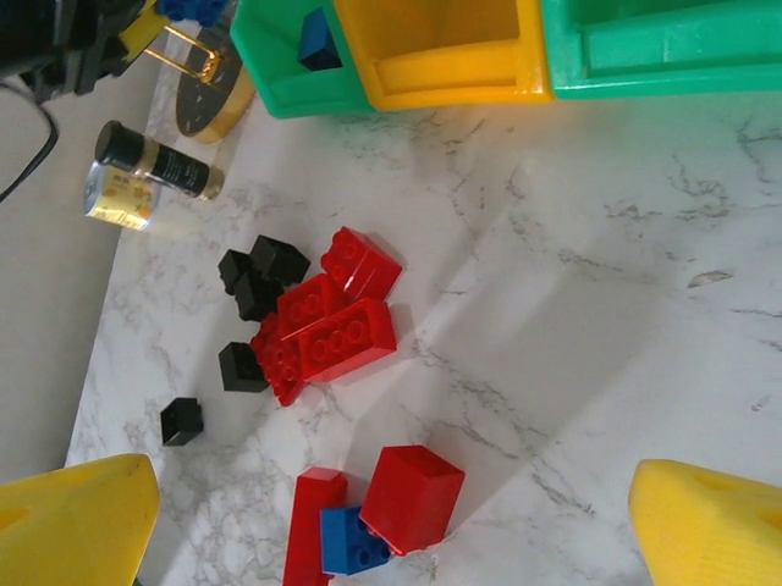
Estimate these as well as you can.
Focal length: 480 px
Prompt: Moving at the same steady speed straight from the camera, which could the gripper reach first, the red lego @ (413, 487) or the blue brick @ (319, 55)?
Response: the red lego

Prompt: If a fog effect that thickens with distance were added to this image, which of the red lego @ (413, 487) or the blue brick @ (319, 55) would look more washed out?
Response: the blue brick

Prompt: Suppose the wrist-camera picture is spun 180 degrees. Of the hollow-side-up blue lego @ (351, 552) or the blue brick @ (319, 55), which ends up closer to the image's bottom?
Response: the blue brick

